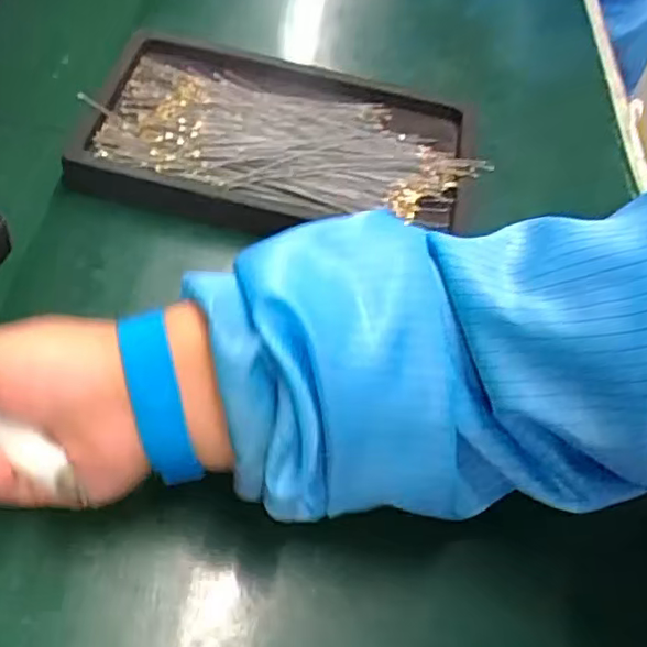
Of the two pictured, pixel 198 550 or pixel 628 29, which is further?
pixel 628 29

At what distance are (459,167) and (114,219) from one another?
0.215 meters

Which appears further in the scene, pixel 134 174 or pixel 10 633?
pixel 134 174

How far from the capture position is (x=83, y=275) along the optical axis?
0.362 m

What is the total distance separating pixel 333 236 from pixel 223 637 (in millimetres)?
168

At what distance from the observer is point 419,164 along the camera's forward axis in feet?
1.464

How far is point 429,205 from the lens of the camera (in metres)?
0.434

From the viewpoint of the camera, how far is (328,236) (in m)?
0.264

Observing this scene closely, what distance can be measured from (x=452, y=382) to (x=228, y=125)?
0.854ft

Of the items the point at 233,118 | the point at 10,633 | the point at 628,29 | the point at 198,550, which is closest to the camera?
the point at 10,633

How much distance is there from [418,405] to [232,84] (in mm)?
311

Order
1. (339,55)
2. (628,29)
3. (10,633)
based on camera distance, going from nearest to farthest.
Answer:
(10,633) < (339,55) < (628,29)

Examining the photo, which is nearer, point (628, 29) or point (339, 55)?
point (339, 55)

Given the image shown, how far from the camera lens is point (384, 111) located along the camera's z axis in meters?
0.491

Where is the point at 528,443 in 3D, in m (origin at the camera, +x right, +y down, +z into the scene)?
(0.076, 0.048, 0.267)

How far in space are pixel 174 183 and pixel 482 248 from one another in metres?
0.196

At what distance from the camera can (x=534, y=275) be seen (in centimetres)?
26.1

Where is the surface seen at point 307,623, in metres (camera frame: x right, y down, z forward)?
(-0.007, 0.127, 0.268)

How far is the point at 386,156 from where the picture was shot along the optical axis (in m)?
0.449

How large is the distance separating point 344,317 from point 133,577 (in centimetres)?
14.2

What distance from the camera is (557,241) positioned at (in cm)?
27.6

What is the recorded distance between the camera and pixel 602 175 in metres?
0.534

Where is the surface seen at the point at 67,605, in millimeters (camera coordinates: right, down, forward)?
(-106, 118, 250)
